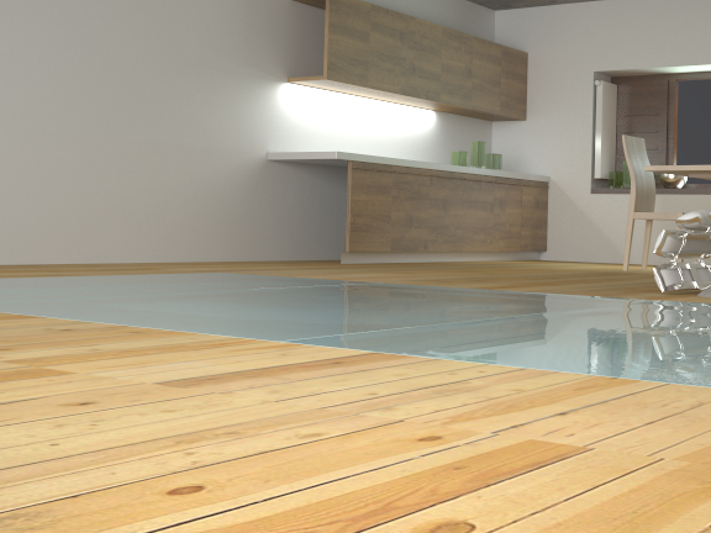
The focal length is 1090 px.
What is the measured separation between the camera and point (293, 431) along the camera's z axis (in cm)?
149

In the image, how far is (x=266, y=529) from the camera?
1015mm

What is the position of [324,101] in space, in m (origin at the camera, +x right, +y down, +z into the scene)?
(-0.25, -1.30, 8.59)

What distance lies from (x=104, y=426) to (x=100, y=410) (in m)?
0.13

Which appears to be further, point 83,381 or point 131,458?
point 83,381

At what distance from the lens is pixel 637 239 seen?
32.1 feet

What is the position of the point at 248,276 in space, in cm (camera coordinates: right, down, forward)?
(-54, 5, 567)

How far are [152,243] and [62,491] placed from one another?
621cm

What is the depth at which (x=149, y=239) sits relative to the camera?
724 cm

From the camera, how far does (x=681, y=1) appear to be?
9489mm

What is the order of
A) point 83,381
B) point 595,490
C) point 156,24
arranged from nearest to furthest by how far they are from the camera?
point 595,490 < point 83,381 < point 156,24

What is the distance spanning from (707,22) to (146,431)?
350 inches

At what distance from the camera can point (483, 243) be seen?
9.39m

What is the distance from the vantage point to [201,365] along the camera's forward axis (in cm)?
215

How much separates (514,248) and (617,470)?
28.4ft

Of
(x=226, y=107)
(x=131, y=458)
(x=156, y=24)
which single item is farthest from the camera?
(x=226, y=107)

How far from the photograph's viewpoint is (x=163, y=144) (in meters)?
7.29

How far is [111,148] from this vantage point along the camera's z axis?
22.8 ft

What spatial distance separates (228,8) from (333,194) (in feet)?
5.84

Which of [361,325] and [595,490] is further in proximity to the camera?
[361,325]

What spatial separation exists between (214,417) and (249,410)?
80 millimetres

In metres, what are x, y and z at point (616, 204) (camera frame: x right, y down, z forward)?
(2.40, -0.57, 9.91)

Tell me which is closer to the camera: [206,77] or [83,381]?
[83,381]
